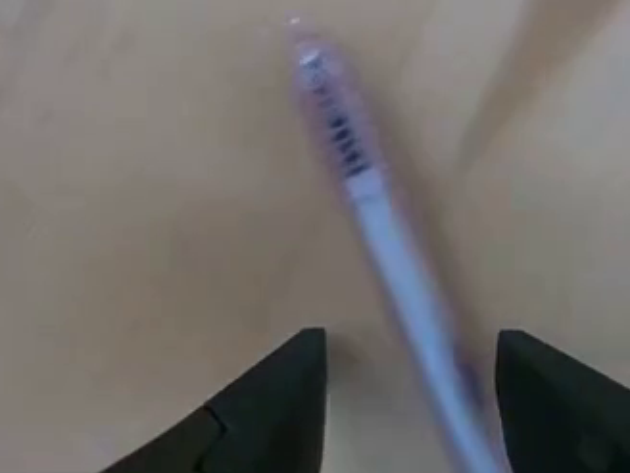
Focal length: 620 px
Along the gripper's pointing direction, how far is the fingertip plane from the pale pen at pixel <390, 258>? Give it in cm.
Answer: 0.6
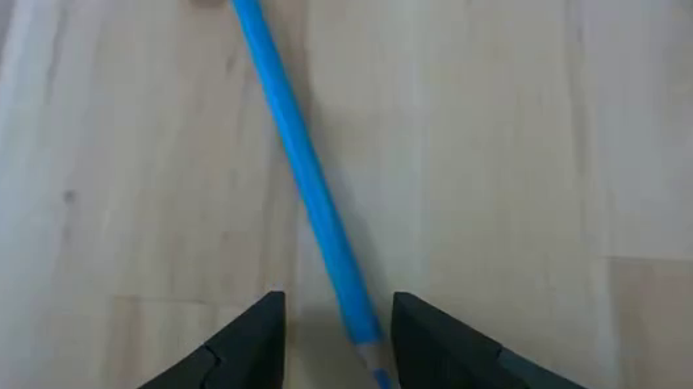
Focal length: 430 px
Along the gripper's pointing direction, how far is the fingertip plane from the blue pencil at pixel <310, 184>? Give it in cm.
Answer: 1.8
